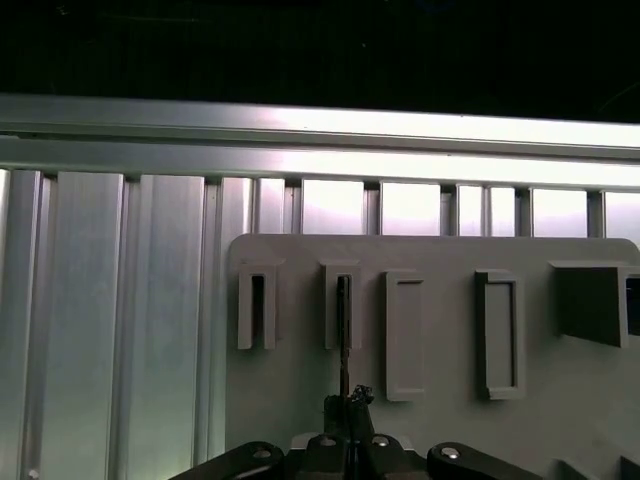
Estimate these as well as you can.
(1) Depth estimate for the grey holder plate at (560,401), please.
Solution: 0.194 m
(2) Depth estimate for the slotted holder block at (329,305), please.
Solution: 0.182 m
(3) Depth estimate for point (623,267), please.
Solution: 0.159 m
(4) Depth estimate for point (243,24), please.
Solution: 0.909 m
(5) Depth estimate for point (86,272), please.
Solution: 0.189 m
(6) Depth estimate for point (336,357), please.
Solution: 0.189 m
